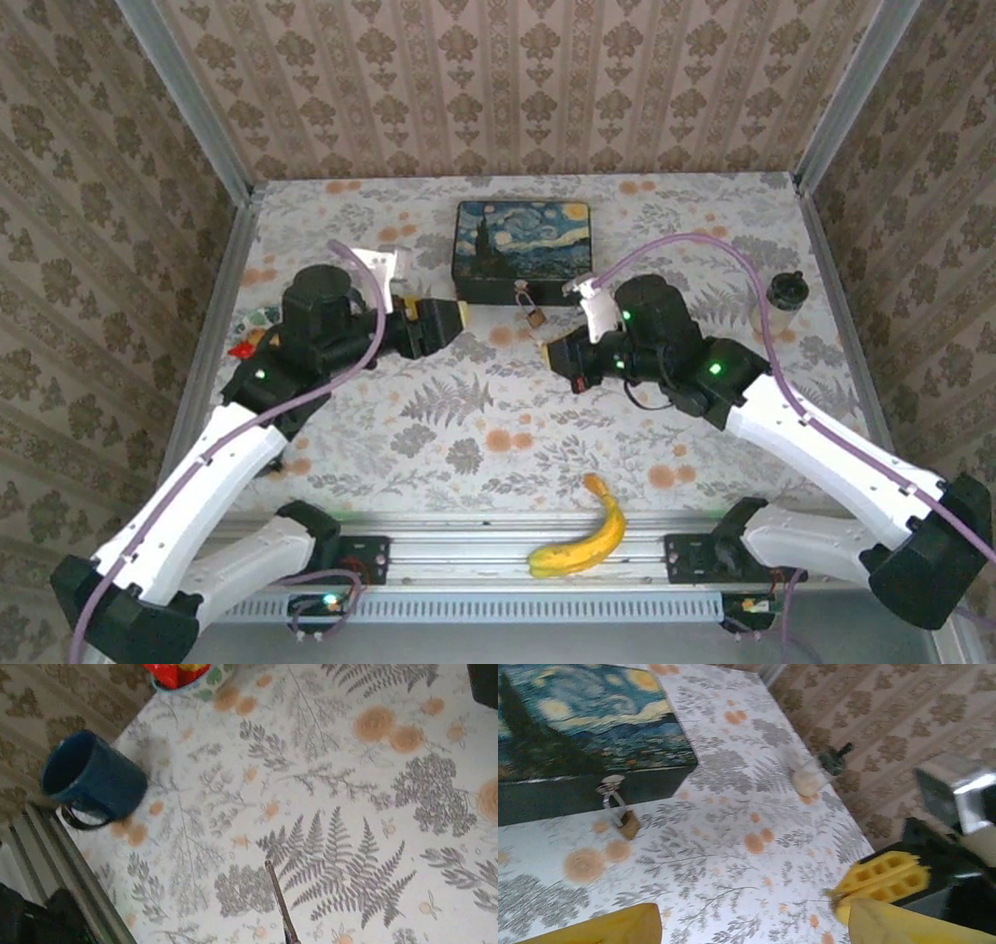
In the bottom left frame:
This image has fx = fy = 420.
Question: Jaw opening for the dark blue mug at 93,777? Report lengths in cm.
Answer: 11.7 centimetres.

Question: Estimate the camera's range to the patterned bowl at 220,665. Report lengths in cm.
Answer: 49.2 centimetres.

